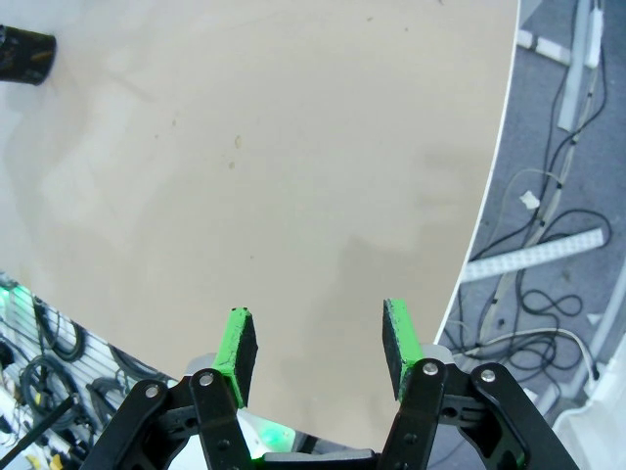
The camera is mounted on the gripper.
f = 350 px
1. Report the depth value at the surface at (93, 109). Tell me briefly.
35.3 cm.
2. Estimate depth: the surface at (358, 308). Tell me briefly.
I'd estimate 32.1 cm.
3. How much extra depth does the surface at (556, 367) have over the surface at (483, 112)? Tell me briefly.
Around 84.4 cm, I think.
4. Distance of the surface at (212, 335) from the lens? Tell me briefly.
36.6 cm or so.
